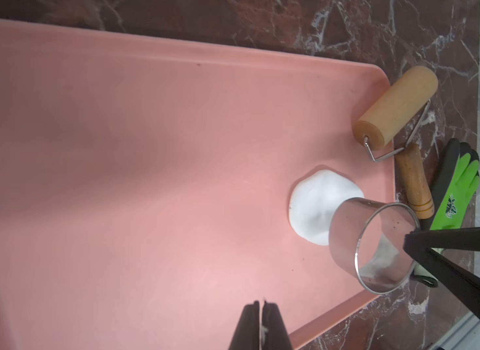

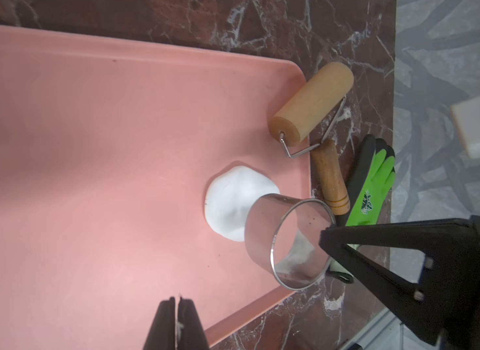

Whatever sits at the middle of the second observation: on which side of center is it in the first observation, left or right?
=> Right
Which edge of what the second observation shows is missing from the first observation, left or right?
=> Right
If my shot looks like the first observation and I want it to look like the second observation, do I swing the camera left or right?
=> Right
